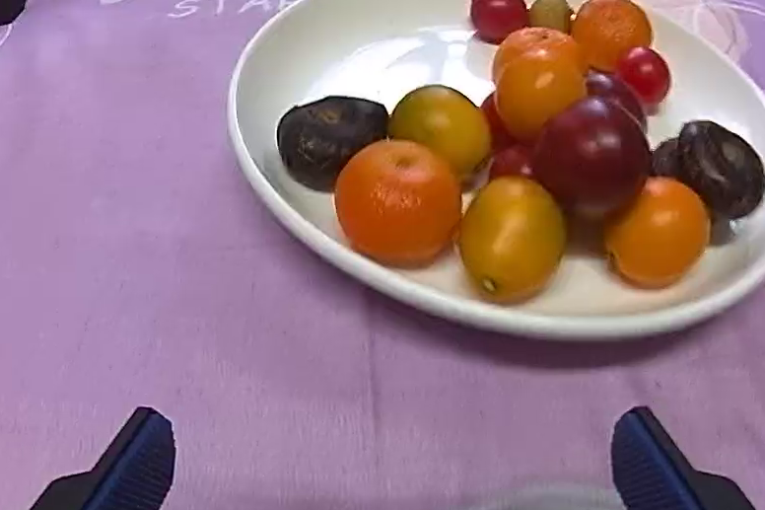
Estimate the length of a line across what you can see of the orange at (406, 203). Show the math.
Physical size: about 4.2 cm
Edge pixels: (334, 203), (460, 203)
Size in the image = 460 - 334 = 126 px
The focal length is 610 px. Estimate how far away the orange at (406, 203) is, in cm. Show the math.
Distance = focal length * physical size / size in the image = 610 * 4.2 / 126 = 20.3 cm
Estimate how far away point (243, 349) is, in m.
0.203
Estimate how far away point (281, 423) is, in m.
0.186
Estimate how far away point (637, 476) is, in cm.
10.1
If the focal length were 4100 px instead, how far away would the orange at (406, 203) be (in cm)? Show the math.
Distance = focal length * physical size / size in the image = 4100 * 4.2 / 126 = 136.7 cm
